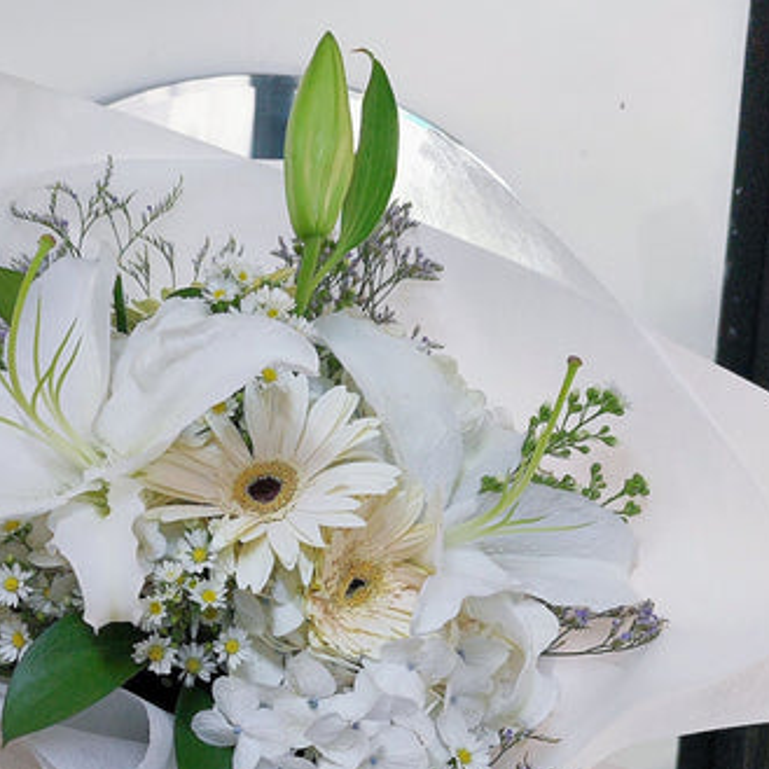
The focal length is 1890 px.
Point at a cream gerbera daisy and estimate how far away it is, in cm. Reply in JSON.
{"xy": [274, 477], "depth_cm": 80.5}
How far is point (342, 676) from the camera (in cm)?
82.5
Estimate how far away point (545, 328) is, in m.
0.923
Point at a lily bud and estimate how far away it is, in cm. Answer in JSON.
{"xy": [319, 146], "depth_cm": 82.5}
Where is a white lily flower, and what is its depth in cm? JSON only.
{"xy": [64, 431], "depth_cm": 79.1}
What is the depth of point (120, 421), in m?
0.784
